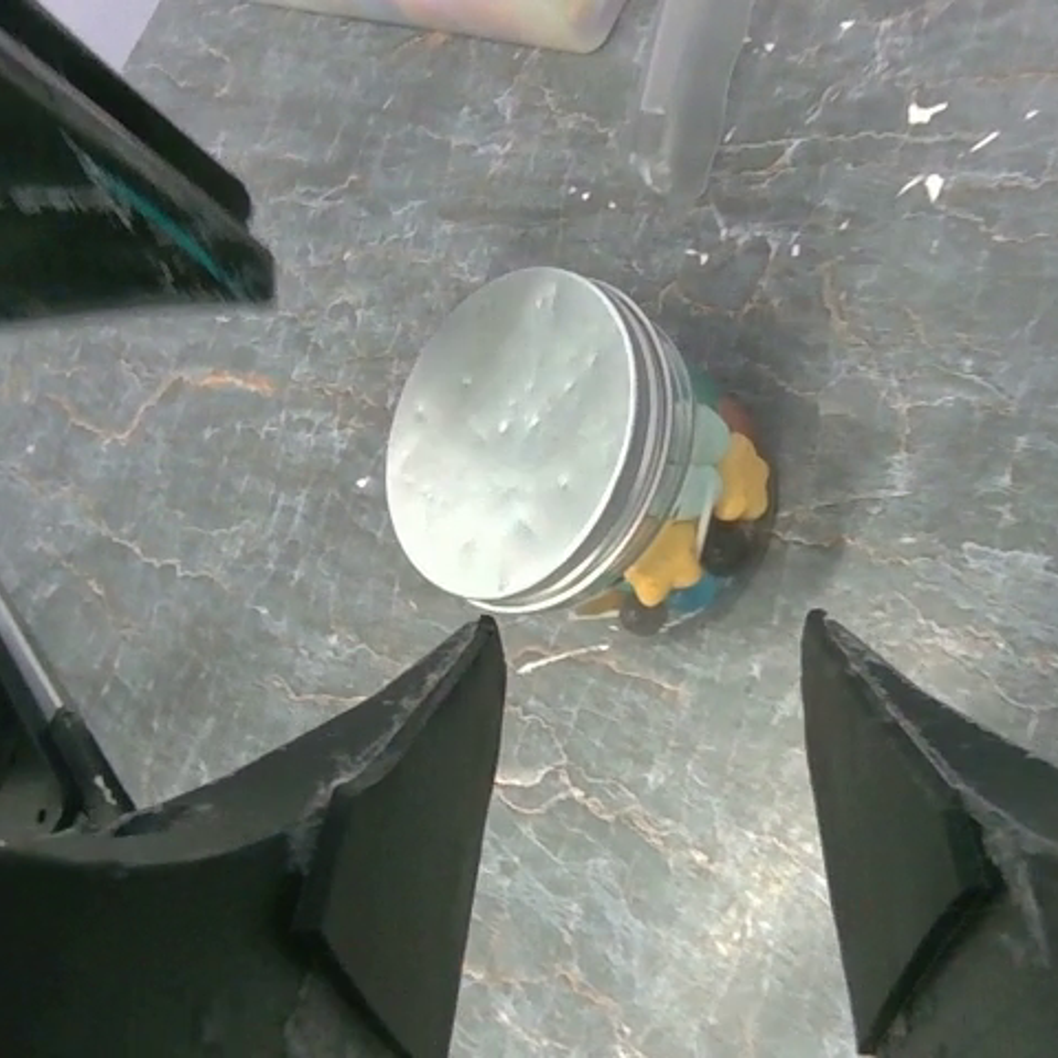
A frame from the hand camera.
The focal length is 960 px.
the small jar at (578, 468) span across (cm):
10.2
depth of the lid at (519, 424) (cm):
22.8
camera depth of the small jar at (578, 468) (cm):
21.6
